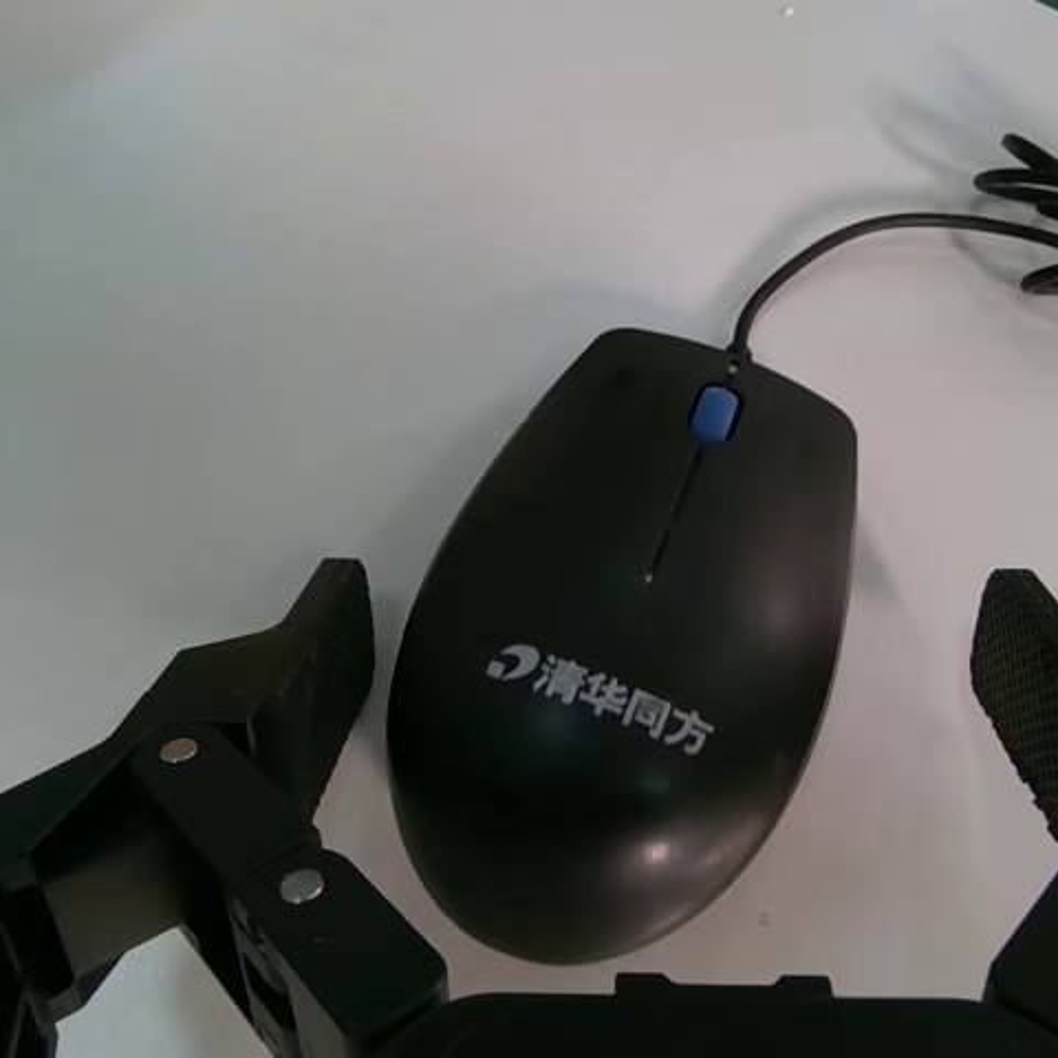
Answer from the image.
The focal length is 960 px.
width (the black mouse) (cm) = 6.3
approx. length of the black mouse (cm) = 10.5
